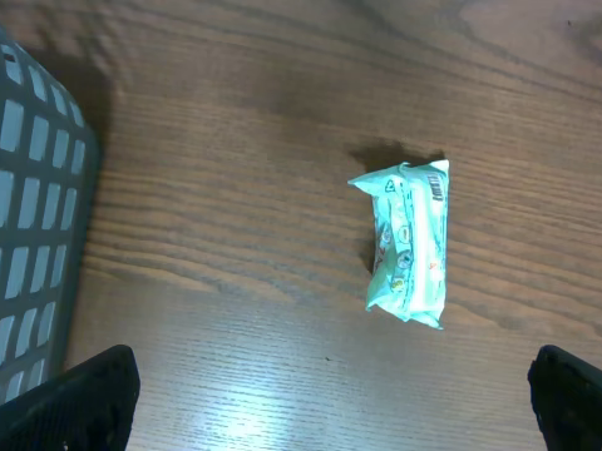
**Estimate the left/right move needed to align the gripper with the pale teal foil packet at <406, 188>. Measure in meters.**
Right by 0.054 meters

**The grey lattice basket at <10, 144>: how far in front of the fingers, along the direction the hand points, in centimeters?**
11.5 centimeters

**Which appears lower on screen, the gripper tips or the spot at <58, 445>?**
The spot at <58, 445>

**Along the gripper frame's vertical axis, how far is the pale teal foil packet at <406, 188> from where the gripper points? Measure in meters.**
Down by 0.029 meters

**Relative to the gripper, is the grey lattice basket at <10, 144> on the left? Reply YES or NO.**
YES

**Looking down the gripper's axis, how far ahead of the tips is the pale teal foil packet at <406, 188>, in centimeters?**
19.5 centimeters

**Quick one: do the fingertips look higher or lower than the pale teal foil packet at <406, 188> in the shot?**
Lower

